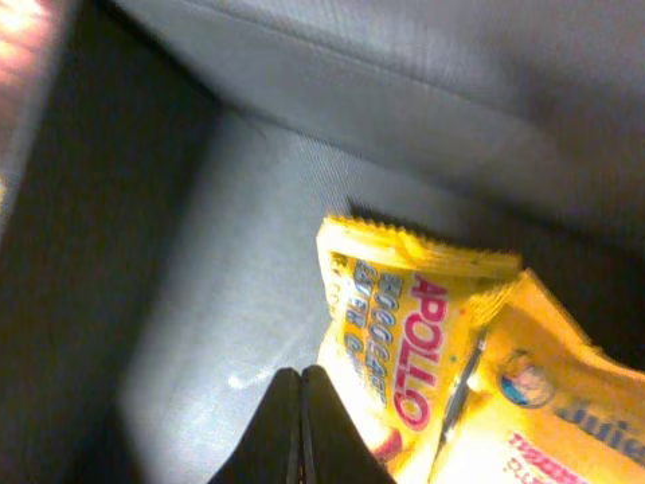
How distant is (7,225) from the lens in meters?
0.068

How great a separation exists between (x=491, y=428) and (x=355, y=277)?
0.050 metres

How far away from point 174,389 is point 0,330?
7.8 centimetres

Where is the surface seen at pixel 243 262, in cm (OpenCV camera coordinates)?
(-2.6, 0.7, 14.3)

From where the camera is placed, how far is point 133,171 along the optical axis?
10.0cm

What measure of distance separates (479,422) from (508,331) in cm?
2.4

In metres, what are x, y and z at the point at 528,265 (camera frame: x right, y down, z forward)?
(0.061, 0.007, 0.133)

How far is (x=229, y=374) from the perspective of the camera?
0.145m

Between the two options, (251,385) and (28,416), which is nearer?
(28,416)

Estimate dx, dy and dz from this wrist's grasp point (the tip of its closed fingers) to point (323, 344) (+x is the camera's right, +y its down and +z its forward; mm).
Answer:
(6, -1, 46)

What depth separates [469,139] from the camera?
0.091m

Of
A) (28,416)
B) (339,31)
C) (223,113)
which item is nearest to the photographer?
(339,31)

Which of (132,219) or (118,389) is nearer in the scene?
(132,219)

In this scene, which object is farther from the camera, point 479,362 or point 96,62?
point 479,362

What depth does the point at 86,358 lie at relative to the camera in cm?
11.3

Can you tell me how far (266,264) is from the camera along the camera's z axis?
143mm

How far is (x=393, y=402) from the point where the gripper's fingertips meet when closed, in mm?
28

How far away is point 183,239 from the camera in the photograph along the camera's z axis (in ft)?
0.473

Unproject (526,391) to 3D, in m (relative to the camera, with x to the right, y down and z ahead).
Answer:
(0.050, 0.037, 0.110)

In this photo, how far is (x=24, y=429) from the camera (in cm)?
9.6

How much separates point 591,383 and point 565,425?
12 millimetres

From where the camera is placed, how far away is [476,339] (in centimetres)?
11.2

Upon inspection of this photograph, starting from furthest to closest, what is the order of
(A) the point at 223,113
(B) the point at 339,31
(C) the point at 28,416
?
(A) the point at 223,113 → (C) the point at 28,416 → (B) the point at 339,31

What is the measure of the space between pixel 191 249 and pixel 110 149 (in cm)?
6.0

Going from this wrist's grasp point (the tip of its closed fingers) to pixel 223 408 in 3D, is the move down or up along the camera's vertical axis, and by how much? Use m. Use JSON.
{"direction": "down", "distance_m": 0.022}

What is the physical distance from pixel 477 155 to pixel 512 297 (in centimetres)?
4.1

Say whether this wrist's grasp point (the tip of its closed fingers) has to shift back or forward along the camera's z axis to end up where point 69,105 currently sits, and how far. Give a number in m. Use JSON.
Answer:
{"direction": "back", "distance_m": 0.022}
